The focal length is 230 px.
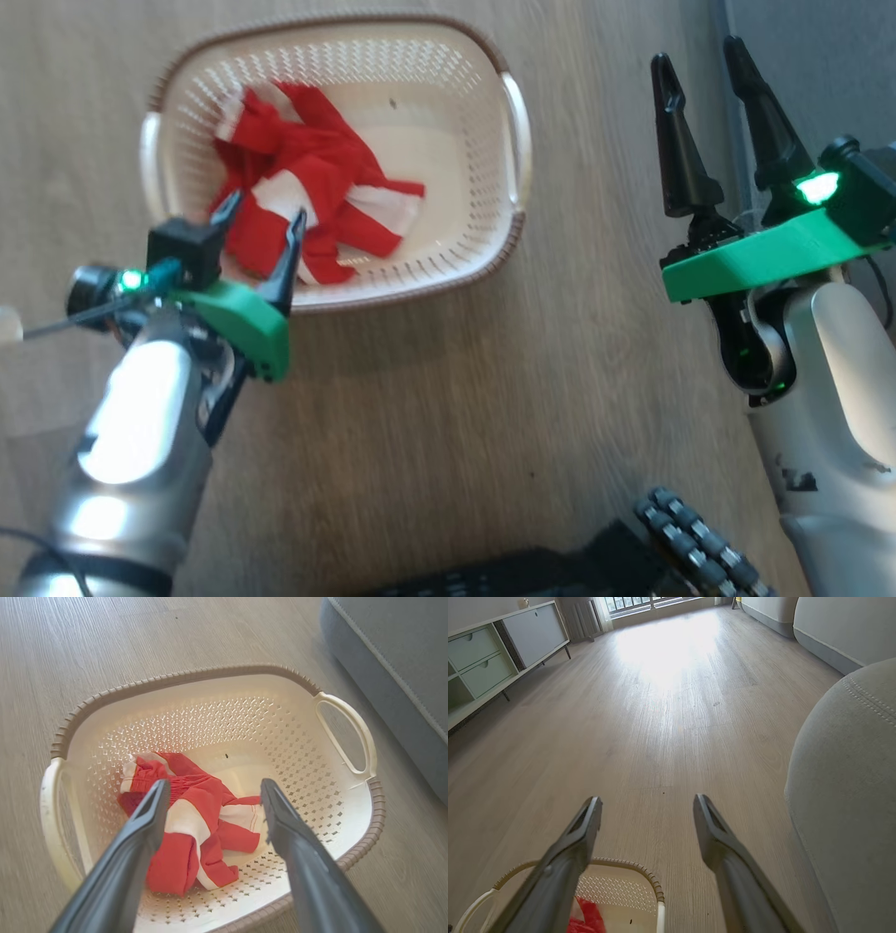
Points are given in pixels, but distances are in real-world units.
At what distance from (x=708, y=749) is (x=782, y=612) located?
3.599 feet

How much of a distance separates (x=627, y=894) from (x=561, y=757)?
702 mm

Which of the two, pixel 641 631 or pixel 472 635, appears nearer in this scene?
pixel 472 635

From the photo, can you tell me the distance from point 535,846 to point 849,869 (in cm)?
65.5

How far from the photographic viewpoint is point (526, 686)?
1.819m

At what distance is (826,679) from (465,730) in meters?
2.007

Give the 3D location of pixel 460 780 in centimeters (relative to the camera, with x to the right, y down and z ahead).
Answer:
(-92.8, 7.0, 89.5)

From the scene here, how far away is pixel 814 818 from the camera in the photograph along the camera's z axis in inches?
13.26

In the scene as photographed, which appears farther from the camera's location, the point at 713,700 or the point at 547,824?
the point at 713,700

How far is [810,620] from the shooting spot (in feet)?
3.559

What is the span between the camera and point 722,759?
73.5 cm

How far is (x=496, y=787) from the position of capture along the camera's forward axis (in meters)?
0.817

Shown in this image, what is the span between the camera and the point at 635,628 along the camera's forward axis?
279.8 cm

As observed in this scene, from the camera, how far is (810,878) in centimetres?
44.9

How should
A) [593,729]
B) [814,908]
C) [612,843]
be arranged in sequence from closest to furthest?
[814,908] → [612,843] → [593,729]

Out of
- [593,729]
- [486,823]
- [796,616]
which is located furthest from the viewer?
[796,616]

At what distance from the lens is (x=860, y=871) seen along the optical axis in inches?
9.82

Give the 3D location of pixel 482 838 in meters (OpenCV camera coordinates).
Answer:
(-0.579, 0.226, 0.631)

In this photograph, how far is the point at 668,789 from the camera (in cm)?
67.1

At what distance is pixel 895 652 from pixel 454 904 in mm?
1326

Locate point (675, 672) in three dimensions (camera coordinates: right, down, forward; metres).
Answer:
(0.016, -0.561, 1.394)

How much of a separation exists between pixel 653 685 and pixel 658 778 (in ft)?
2.515

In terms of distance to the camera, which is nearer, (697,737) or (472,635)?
(697,737)
